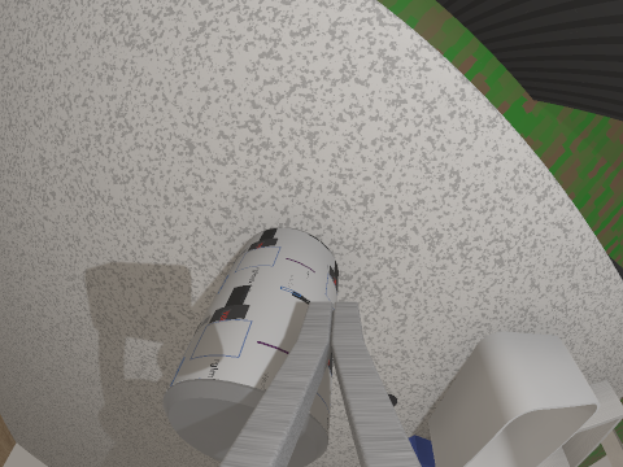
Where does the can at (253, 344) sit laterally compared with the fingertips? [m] left by 0.028 m
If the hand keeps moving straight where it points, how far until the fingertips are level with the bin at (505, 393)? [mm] 24 mm
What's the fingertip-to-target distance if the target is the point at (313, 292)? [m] 0.029 m
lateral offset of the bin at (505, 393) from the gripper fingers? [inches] right by 4.3 in
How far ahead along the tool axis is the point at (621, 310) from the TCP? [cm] 8.1 cm
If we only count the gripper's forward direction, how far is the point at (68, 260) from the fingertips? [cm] 7.9 cm
